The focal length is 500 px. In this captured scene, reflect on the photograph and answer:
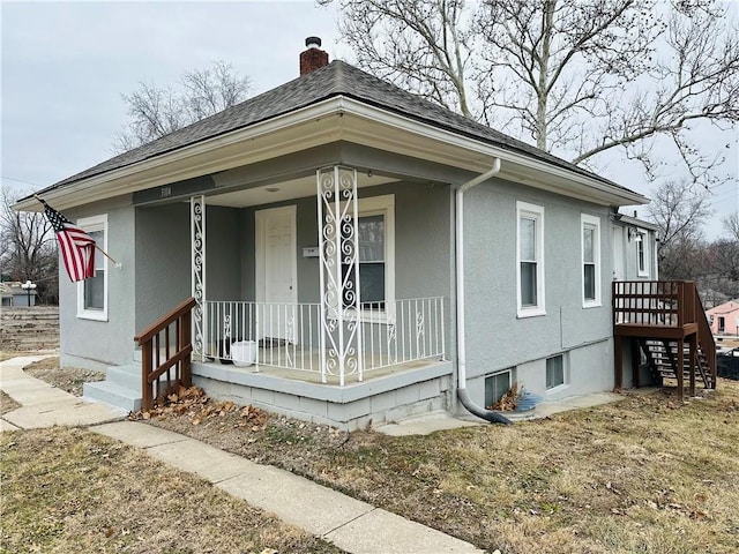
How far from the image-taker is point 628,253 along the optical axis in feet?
42.7

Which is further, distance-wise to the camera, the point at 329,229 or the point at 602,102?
the point at 602,102

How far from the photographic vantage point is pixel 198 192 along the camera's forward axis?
632 cm

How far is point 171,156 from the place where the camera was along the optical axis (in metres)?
5.68

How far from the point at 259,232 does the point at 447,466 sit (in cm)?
547

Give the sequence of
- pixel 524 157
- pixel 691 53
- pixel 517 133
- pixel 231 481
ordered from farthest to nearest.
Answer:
1. pixel 517 133
2. pixel 691 53
3. pixel 524 157
4. pixel 231 481

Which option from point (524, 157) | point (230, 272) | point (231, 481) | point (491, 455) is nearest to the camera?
point (231, 481)

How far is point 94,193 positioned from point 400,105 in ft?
17.1

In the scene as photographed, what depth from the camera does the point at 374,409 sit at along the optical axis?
5.09m

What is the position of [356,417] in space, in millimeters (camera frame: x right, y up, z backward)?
(-129, -1365, -4840)

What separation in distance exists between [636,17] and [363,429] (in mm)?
17954

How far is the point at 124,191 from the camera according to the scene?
738cm

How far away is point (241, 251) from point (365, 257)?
8.91 ft

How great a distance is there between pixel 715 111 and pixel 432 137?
1685cm

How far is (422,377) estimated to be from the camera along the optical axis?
569 cm

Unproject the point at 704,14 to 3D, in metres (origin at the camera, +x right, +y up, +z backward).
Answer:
(11.16, 8.74, -16.55)

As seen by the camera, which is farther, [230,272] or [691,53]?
[691,53]

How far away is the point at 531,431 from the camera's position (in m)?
5.68

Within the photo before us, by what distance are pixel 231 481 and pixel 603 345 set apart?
28.6ft

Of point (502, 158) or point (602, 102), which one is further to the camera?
point (602, 102)

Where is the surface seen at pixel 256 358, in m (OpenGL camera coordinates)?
(-1.21, -0.87, -5.34)

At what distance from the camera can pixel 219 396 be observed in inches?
235

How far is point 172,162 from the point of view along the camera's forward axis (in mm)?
5832
